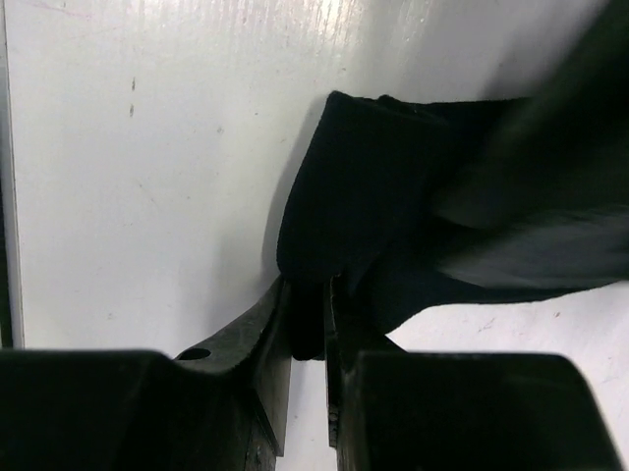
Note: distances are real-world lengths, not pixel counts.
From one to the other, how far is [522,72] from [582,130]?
0.07 meters

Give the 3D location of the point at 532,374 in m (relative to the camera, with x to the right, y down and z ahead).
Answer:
(0.018, 0.012, 0.033)

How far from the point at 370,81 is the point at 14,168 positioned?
11.8cm

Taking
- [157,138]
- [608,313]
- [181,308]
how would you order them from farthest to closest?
[608,313]
[181,308]
[157,138]

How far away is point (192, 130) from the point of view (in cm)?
12.6

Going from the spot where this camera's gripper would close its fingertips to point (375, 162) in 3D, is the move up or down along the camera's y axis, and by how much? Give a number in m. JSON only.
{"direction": "up", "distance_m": 0.044}

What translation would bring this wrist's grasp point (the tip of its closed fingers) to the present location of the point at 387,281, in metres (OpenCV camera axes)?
(0.032, 0.001, 0.009)

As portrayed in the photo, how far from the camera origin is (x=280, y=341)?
9.7 centimetres

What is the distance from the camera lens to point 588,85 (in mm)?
84

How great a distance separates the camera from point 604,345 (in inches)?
8.32

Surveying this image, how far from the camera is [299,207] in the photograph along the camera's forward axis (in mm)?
139

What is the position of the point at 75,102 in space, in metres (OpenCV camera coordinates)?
(-0.075, -0.040, 0.116)

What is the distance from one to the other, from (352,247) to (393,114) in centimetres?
5.0

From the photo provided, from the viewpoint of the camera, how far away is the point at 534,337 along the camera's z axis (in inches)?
7.76

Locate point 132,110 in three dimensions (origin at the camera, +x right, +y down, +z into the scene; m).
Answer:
(-0.060, -0.039, 0.121)

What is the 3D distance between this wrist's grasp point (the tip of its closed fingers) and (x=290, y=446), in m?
0.10

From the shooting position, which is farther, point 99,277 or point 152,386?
point 99,277

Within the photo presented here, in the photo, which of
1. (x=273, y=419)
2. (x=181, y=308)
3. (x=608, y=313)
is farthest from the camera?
(x=608, y=313)

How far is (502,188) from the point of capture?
10.5 centimetres

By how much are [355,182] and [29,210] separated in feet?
0.36

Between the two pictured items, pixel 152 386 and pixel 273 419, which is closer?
pixel 152 386

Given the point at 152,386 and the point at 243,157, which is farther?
the point at 243,157

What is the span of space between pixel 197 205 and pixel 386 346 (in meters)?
0.09

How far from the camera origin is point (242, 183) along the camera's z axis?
13.6 cm

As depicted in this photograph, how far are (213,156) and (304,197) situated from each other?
0.03m

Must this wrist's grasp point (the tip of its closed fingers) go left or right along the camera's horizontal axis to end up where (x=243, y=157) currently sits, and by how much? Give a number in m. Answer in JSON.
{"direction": "left", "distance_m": 0.022}

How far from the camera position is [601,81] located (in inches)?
3.23
